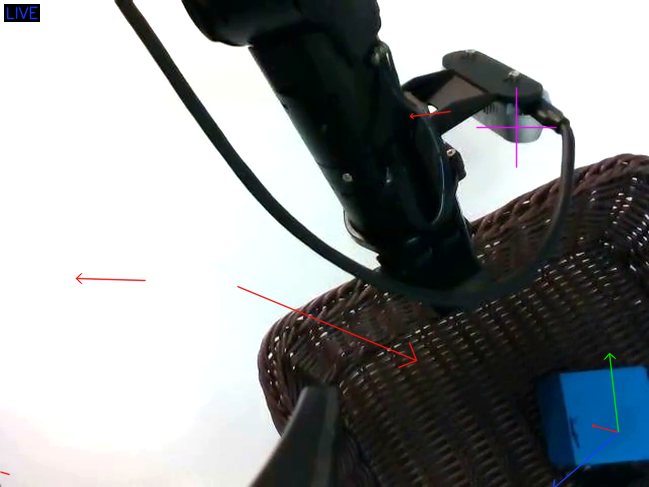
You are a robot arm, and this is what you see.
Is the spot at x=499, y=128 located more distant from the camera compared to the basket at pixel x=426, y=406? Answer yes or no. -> No
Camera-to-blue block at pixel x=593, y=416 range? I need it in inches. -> Approximately 13.9 inches
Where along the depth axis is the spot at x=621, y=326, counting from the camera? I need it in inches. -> Approximately 16.9 inches
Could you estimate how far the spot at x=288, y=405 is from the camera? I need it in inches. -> Approximately 14.2 inches
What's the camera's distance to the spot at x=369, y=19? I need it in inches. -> Approximately 10.0 inches
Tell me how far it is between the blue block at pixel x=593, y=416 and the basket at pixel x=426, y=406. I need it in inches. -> Approximately 4.1 inches
